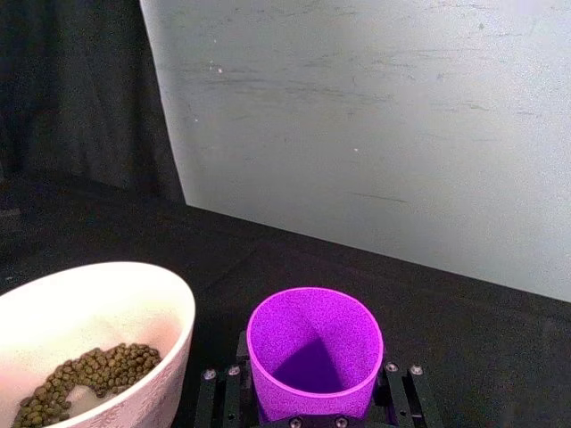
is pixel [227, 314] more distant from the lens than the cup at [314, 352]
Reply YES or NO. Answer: YES.
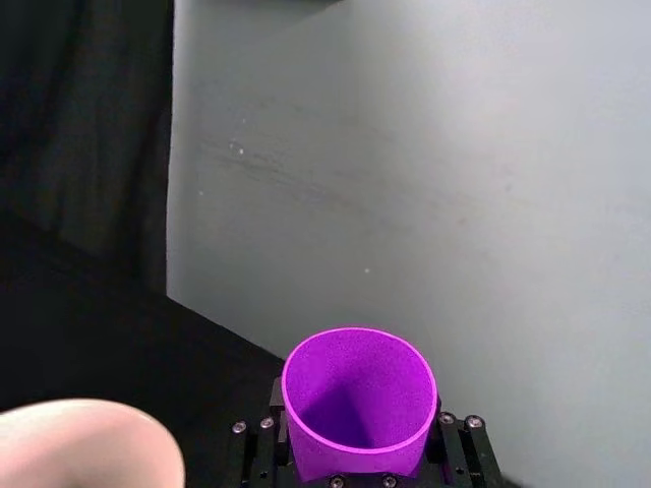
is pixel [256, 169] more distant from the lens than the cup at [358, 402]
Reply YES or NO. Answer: YES.
